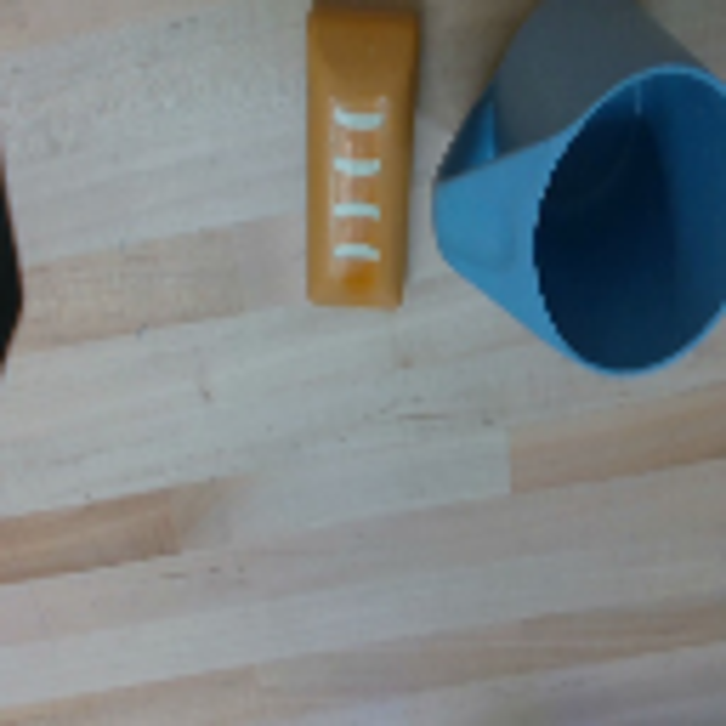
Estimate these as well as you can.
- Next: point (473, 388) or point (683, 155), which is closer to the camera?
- Point (683, 155).
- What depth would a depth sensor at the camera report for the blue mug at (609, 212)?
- 35.3 cm.
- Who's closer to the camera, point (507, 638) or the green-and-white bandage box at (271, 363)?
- There isn't a green-and-white bandage box in this view.
